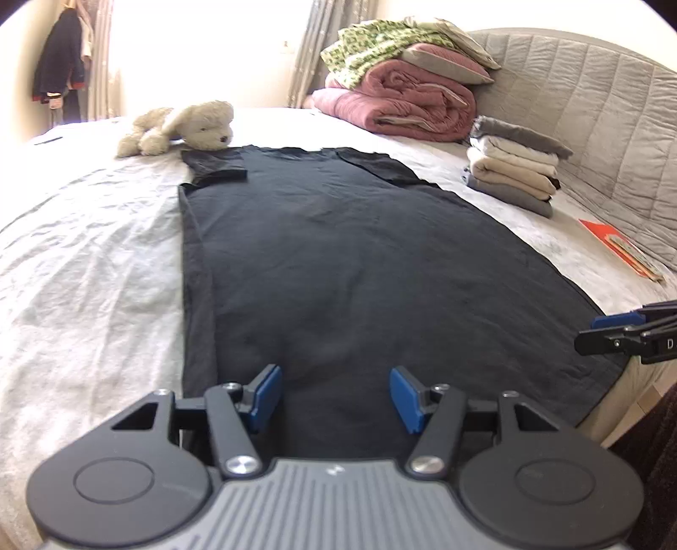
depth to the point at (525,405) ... 0.08 m
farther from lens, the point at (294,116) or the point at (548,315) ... the point at (294,116)
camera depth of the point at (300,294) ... 0.22 m
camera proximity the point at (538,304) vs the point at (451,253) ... the point at (538,304)
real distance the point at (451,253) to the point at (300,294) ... 0.18 m
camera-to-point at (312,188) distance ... 0.41 m
